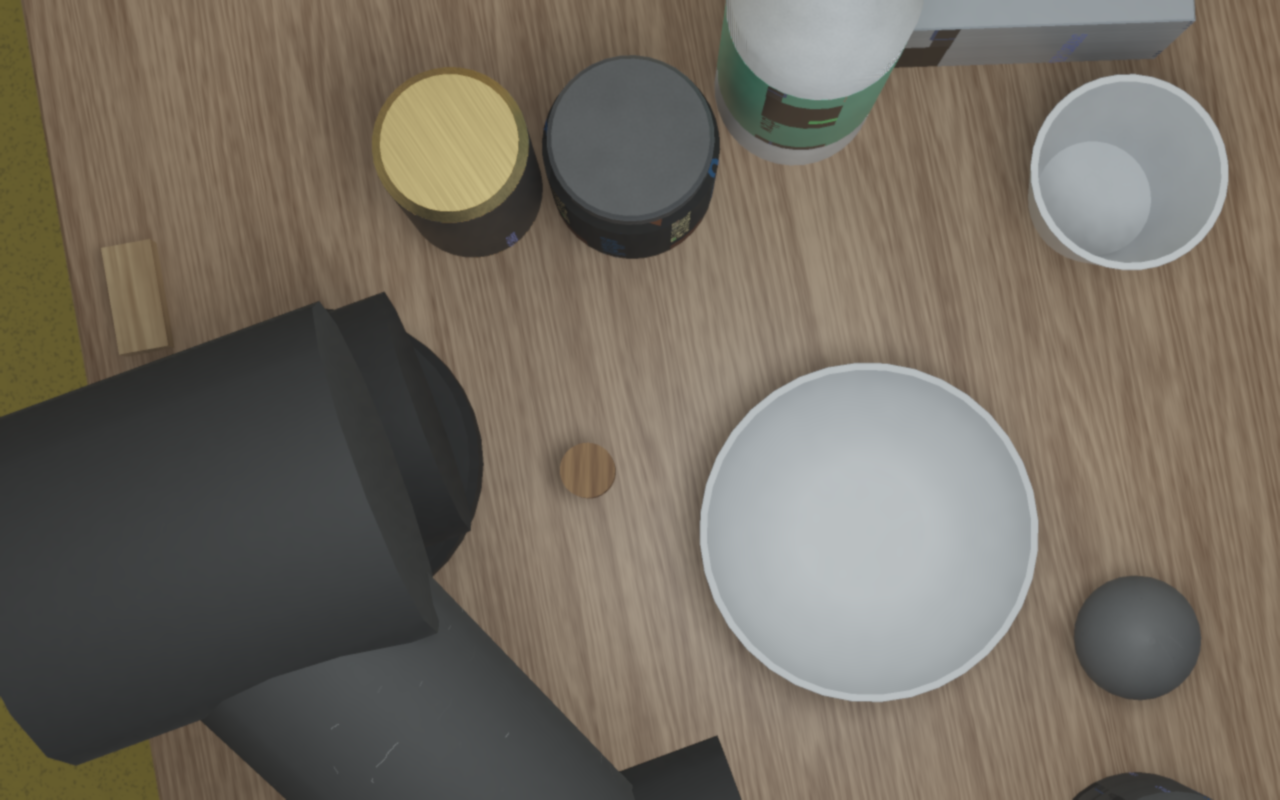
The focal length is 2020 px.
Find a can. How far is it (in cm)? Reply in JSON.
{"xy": [459, 161], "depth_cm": 84.6}
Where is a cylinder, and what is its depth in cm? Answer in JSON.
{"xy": [587, 470], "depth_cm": 93.0}
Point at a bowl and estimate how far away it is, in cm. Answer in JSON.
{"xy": [869, 532], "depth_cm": 95.4}
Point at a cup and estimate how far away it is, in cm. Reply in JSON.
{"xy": [1127, 174], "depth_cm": 96.3}
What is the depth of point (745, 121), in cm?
91.3
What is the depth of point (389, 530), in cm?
59.4
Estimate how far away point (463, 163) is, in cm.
84.6
